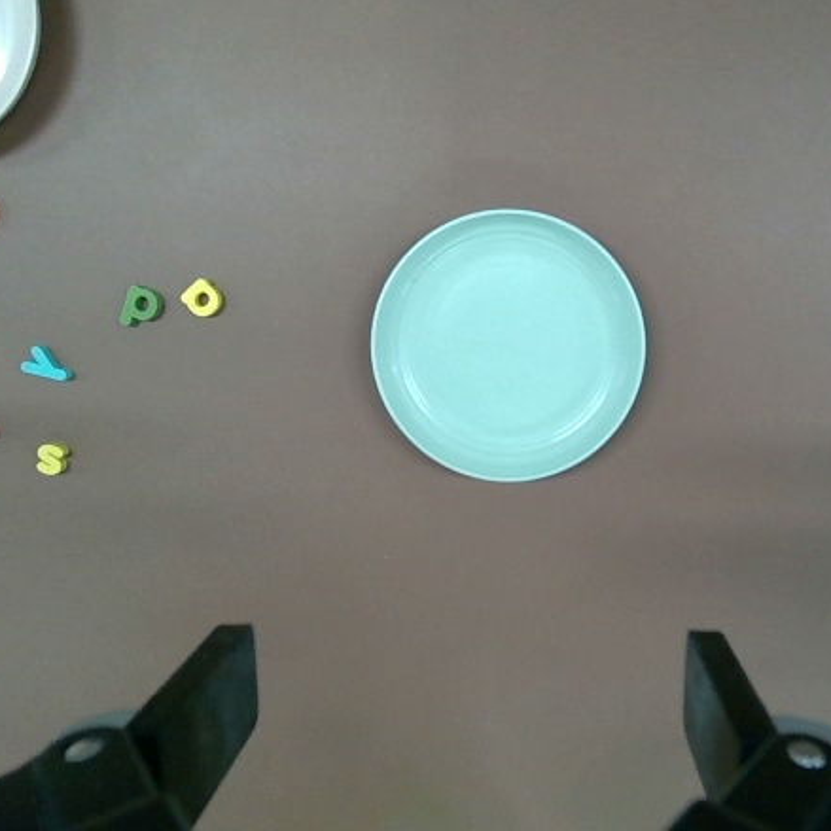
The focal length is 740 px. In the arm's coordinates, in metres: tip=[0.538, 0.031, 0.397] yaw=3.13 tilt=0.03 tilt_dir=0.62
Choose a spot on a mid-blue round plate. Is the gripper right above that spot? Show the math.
Mid-blue round plate: pixel (510, 337)
Going straight down, the gripper lands at: (517, 389)
Error right in the picture: about -0.005 m
Error up in the picture: about 0.040 m
Picture right, in the arm's axes = (cos(yaw), sin(yaw)) = (cos(3.13), sin(3.13)) = (-1.000, 0.012)
Picture up, in the arm's axes = (-sin(yaw), cos(yaw)) = (-0.012, -1.000)
Move = error right * picture right + error up * picture up = -0.005 * (-1.000, 0.012) + 0.040 * (-0.012, -1.000) = (0.005, -0.040) m
New position = tip + move = (0.538, 0.031) + (0.005, -0.040) = (0.543, -0.009) m
Length of the move = sqrt(0.005^2 + (-0.040)^2) = 0.040 m
Lined up (within 0.02 m)? 0.040 >= 0.02, so no
